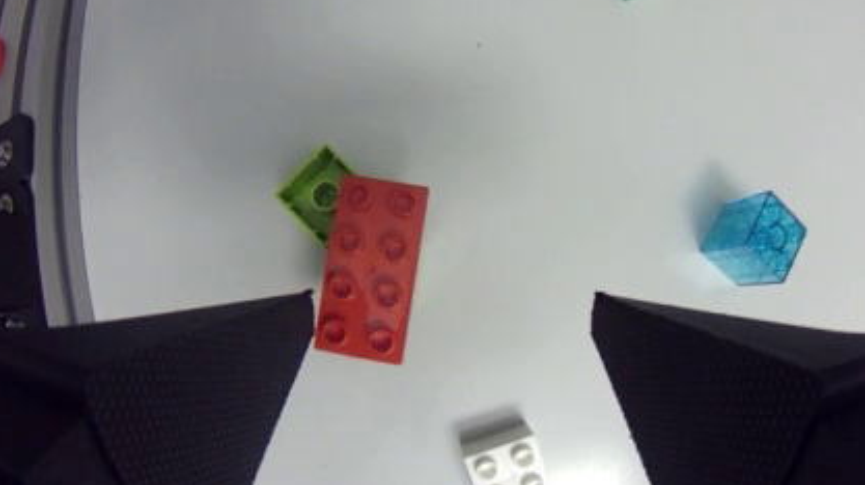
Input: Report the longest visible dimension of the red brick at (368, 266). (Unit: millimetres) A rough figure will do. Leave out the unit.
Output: 62
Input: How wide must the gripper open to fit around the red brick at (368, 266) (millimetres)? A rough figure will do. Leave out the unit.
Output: 32
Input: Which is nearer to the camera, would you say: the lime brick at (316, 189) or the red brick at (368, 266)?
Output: red brick
